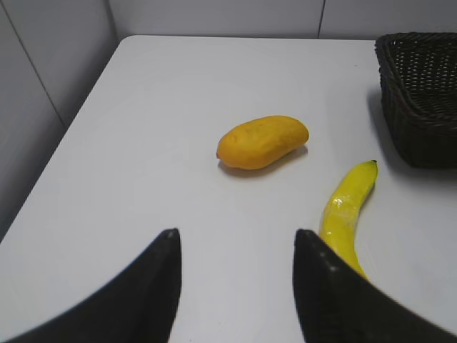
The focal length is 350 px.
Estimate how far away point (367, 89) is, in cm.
54.3
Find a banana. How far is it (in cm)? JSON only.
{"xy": [343, 206], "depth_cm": 36.3}
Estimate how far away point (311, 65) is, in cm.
59.1
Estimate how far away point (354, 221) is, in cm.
35.7
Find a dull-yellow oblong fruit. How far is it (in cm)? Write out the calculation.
Position in the image: (258, 142)
Opposite edges: (222, 160), (299, 122)
Size in pixels = sqrt((299 - 222)^2 + (160 - 122)^2) = 86 px
Actual size ≈ 10.3 cm
Depth = focal length * actual size / size in pixels = 350 * 10.3 / 86 = 41.9 cm
